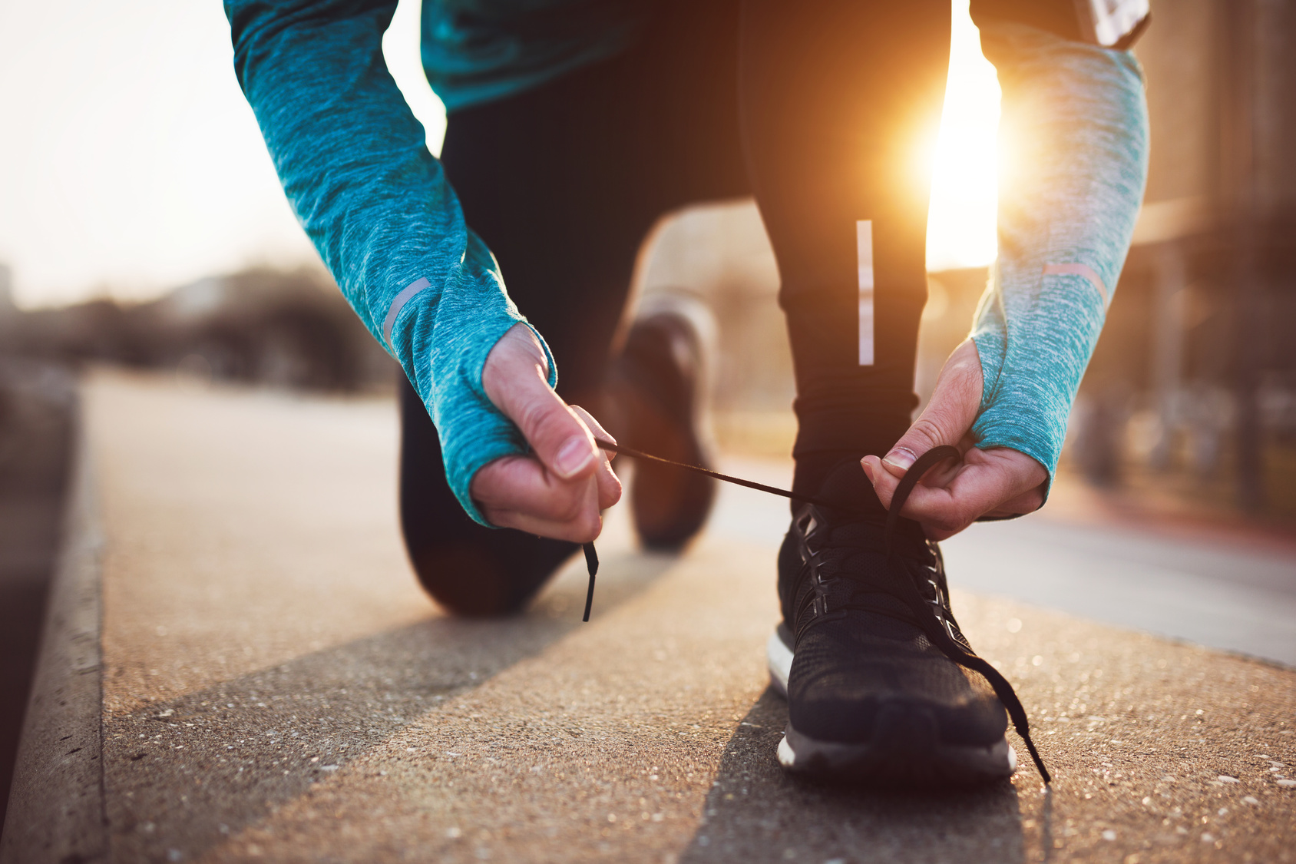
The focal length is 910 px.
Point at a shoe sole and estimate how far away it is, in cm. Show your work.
Location: (887, 746)
Endpoints: (770, 681), (1011, 775)
Apparent size = √((1011 - 770)² + (775 - 681)²) = 259 px
Real size ≈ 12.0 cm
Distance = focal length · real size / apparent size = 910 · 12.0 / 259 = 42.2 cm
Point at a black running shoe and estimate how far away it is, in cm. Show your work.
Location: (879, 654)
Endpoints: (819, 493), (936, 784)
Apparent size = √((936 - 819)² + (784 - 493)²) = 314 px
Real size ≈ 16.1 cm
Distance = focal length · real size / apparent size = 910 · 16.1 / 314 = 46.7 cm
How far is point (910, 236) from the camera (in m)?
0.580
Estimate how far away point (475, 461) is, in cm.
41.2
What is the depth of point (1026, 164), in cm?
57.4
